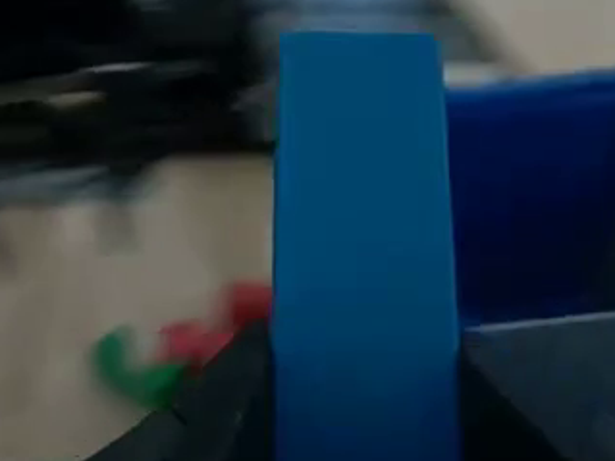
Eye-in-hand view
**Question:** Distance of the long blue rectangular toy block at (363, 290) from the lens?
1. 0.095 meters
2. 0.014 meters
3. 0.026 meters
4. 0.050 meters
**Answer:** 1

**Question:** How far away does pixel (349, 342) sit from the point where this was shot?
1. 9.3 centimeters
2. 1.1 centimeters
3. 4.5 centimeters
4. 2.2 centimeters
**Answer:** 1

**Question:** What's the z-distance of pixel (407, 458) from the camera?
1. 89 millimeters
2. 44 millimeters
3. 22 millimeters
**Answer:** 1

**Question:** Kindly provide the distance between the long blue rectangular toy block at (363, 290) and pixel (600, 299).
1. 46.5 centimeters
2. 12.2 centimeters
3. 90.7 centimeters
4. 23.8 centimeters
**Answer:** 1

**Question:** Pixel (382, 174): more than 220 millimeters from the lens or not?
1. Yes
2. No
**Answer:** 2

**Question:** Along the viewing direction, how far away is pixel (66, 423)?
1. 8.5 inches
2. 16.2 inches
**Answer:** 2

